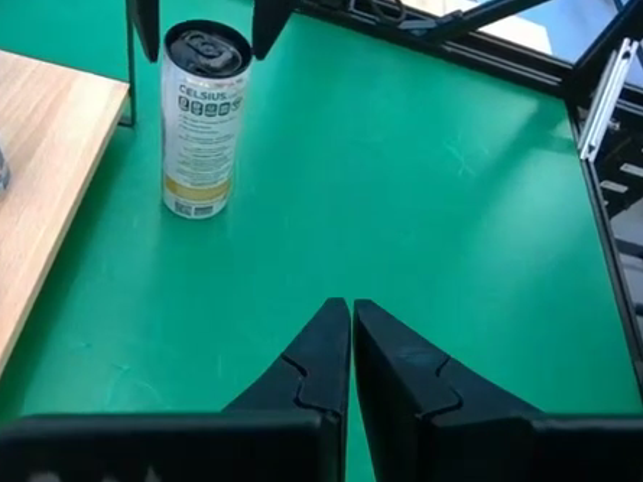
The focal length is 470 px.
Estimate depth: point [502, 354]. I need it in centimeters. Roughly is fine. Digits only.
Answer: 41
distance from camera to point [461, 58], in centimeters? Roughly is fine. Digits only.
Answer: 65
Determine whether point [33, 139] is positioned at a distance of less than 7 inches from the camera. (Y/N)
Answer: N.
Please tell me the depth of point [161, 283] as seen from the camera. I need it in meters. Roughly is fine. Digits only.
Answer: 0.36
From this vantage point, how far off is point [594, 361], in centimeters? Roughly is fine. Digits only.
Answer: 44
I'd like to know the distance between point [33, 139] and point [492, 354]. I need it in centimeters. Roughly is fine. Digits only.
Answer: 41
